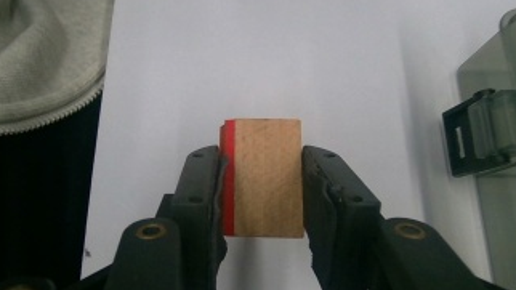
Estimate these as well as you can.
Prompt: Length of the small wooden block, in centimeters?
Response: About 2.9cm.

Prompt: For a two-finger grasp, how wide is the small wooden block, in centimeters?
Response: About 2.0cm.

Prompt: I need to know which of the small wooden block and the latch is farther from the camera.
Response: The latch.

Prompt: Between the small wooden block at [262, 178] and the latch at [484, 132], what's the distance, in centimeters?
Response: About 8.7cm.

